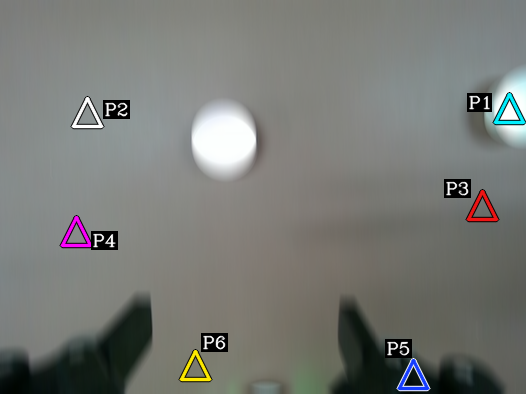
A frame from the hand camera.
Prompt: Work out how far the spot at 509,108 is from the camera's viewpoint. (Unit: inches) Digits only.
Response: 23.8

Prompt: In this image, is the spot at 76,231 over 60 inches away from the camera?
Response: No.

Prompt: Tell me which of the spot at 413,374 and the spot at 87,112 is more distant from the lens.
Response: spot at 87,112

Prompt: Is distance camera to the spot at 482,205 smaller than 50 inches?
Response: Yes.

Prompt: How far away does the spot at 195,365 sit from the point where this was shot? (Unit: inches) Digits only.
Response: 27.1

